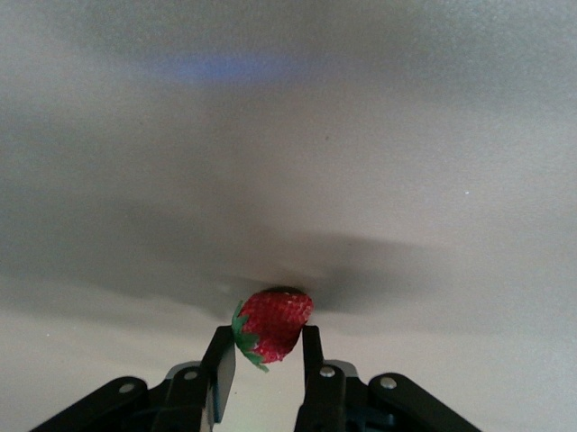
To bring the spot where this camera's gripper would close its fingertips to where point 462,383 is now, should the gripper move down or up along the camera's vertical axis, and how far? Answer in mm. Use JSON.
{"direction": "down", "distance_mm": 33}

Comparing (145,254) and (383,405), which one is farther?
(145,254)

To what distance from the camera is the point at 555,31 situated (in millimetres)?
92

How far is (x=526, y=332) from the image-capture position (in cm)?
16.3

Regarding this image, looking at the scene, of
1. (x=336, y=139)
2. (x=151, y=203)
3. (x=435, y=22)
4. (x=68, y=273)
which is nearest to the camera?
(x=435, y=22)

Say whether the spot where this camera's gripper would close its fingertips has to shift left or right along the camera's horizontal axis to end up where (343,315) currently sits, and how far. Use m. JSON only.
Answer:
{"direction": "right", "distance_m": 0.037}

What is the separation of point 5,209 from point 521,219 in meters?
0.212

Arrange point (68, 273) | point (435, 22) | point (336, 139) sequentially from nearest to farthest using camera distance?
point (435, 22), point (336, 139), point (68, 273)

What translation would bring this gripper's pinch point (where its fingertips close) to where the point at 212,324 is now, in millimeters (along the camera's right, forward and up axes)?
(-31, 21, 3)

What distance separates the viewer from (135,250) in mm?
158

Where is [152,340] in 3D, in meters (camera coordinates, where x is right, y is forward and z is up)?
(-0.080, 0.200, -0.071)

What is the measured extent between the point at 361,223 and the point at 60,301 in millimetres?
166

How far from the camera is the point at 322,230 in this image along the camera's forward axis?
0.140m

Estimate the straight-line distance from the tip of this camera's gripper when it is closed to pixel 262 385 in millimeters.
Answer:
69

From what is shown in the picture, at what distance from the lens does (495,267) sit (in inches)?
5.59

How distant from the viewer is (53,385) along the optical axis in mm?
249

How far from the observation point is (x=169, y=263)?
0.527 ft

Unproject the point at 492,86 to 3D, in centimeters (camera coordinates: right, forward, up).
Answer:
(6.0, 10.2, 3.9)

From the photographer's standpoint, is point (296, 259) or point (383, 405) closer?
point (383, 405)

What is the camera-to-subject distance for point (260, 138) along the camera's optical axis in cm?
12.0

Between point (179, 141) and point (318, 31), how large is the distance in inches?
2.35

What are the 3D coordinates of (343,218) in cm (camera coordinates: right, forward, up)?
(2.1, 13.5, 0.0)

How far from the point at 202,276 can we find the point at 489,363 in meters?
0.153

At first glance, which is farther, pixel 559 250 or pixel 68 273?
pixel 68 273

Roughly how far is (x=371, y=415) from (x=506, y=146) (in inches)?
3.72

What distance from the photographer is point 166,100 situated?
0.378 feet

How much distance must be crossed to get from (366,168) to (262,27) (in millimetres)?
56
